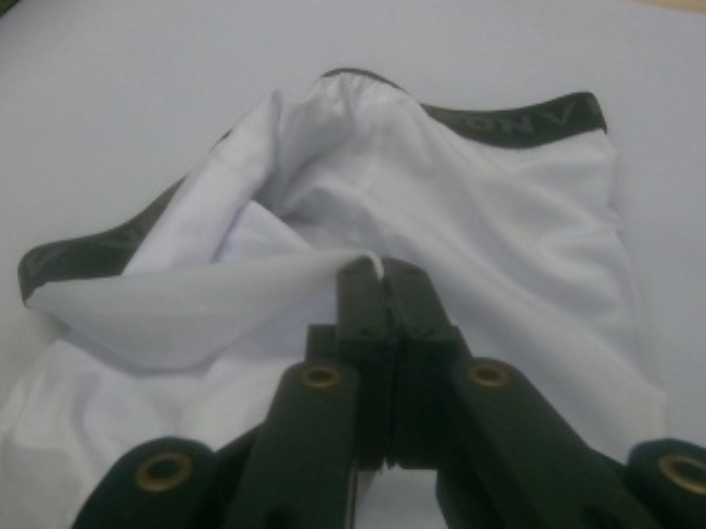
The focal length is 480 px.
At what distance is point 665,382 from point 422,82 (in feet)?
0.638

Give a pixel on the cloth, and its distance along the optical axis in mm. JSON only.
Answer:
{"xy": [199, 292], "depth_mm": 178}

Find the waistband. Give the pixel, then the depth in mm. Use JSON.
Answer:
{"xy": [519, 122], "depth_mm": 240}

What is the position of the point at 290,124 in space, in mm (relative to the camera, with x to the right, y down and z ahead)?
(-28, -62, 210)

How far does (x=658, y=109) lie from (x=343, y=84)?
0.169m

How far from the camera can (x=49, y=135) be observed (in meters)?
0.287

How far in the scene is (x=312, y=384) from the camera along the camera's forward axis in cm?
7.1

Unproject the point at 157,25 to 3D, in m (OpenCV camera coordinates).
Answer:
(-0.137, -0.168, 0.329)

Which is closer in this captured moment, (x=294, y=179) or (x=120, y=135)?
(x=294, y=179)

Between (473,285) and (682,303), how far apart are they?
9.1cm

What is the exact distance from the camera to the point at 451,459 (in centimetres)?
7.6

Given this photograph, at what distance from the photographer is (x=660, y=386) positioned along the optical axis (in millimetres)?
190

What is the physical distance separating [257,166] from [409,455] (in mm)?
152

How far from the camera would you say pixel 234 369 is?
0.194m

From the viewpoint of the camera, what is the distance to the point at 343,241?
217 mm

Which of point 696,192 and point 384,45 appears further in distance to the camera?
point 384,45

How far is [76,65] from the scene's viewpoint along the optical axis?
0.316m

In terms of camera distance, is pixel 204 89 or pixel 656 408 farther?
pixel 204 89

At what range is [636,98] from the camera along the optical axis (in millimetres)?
261
